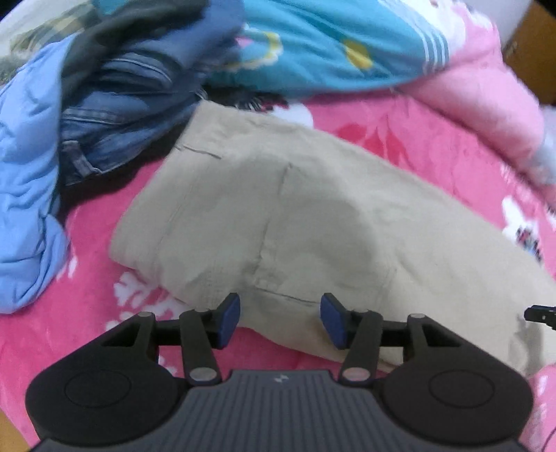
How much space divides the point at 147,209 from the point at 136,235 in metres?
0.022

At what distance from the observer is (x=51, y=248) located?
16.7cm

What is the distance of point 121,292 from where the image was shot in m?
0.187

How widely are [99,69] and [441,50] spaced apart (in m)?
0.494

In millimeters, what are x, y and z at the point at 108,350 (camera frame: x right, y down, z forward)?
(-55, 34, 67)

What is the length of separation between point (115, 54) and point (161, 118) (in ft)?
0.284

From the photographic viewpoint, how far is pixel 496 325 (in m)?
0.233

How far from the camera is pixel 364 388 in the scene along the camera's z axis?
6.1 centimetres

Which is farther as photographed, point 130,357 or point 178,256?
point 178,256

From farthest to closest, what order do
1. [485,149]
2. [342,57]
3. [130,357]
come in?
1. [485,149]
2. [342,57]
3. [130,357]

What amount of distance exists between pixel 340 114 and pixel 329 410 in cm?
37.6

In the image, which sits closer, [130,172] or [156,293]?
[156,293]

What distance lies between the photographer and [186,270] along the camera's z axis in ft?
0.567

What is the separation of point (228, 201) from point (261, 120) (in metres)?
0.098

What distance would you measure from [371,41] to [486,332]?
0.416m

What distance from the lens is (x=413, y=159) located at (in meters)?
0.339

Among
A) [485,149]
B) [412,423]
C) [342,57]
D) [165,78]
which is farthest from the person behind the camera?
[485,149]

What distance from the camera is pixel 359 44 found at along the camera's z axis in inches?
11.09

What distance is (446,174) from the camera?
1.135 feet

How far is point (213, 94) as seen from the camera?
0.281 m

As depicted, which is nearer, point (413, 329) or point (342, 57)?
point (413, 329)

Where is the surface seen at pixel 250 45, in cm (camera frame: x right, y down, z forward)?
(-3.2, -23.3, 24.1)

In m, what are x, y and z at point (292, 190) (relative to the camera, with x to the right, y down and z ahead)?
(0.011, -0.043, 0.207)
